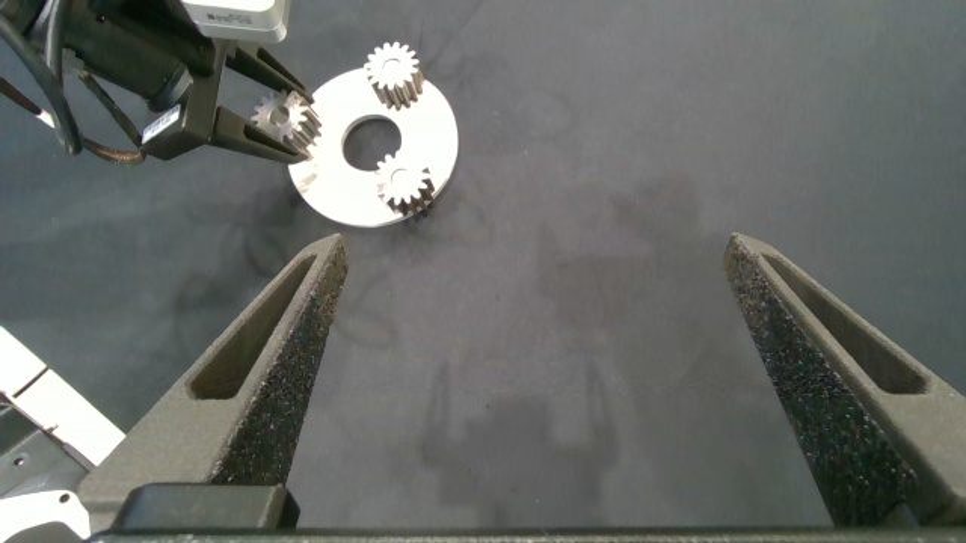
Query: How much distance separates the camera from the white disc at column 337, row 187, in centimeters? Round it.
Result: 38 cm
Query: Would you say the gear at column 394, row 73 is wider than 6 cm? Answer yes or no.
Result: no
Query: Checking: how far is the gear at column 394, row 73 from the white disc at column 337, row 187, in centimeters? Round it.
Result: 10 cm
